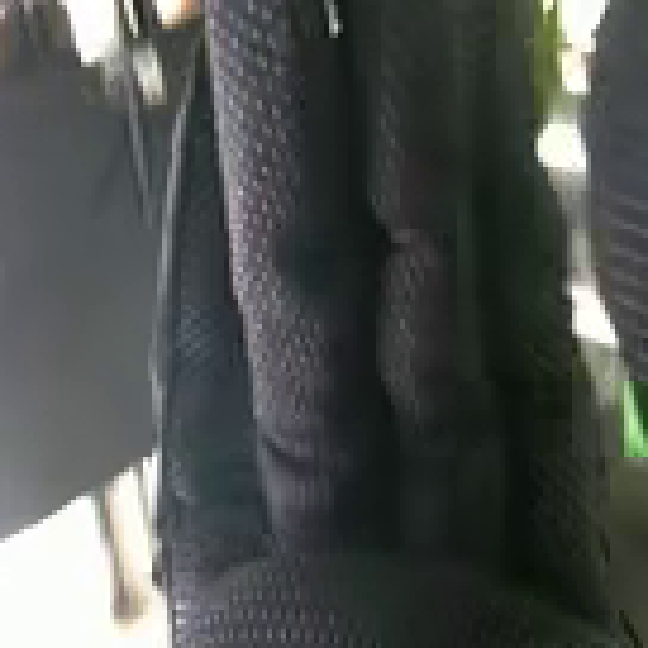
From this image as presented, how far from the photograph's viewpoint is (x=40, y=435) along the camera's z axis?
2.673 feet

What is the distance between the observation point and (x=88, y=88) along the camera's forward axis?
0.763 meters

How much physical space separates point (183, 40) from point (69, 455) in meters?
0.377

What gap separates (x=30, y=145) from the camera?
0.757 m

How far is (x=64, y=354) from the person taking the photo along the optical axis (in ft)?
2.649

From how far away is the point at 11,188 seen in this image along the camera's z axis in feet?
2.487

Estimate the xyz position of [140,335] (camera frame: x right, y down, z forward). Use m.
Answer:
(-0.269, 0.009, 0.837)

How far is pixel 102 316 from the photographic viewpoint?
32.12 inches

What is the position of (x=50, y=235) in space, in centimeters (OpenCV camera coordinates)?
(-37.1, -6.9, 78.0)

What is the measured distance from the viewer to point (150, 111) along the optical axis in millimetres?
789

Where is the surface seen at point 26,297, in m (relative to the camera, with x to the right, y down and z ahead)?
(-0.403, -0.021, 0.783)

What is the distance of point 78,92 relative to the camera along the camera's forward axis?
76.2 centimetres

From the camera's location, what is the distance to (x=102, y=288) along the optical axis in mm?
810
